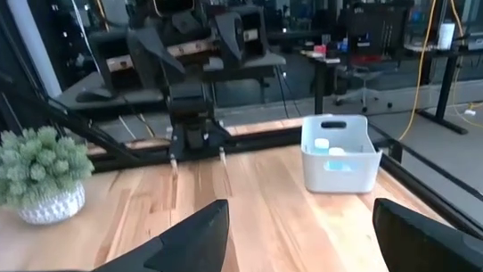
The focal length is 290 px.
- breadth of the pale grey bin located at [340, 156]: 5.2 in.
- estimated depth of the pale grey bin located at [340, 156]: 18.9 in.
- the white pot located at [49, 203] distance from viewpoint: 17.3 in.
